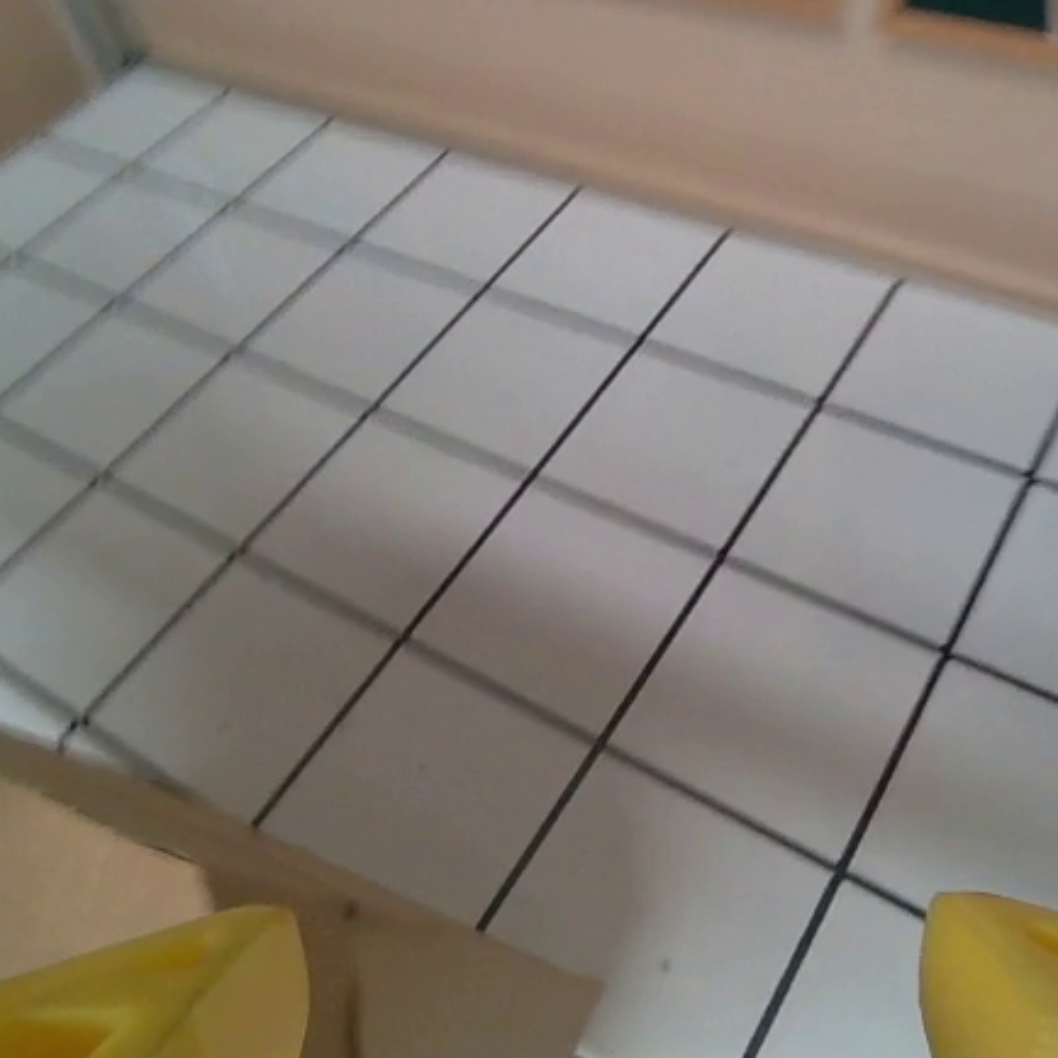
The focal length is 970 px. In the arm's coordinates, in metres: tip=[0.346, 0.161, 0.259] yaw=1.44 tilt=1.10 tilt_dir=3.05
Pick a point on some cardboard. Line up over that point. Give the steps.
Cardboard: pixel (6, 854)
Where the gripper would land: below the image
Offset right in the image: about -0.128 m
Offset up in the image: about 0.047 m
Image right, in the arm's axes = (cos(yaw), sin(yaw)) = (cos(1.44), sin(1.44)) = (0.130, 0.991)
Image up, in the arm's axes = (-sin(yaw), cos(yaw)) = (-0.991, 0.130)
Move = offset right * image right + offset up * image up = -0.128 * (0.130, 0.991) + 0.047 * (-0.991, 0.130) = (-0.063, -0.121) m
Target = tip + move = (0.346, 0.161) + (-0.063, -0.121) = (0.283, 0.040) m
Distance to move = sqrt((-0.063)^2 + (-0.121)^2) = 0.136 m
Lined up before the move (within 0.02 m)? 0.136 >= 0.02, so no
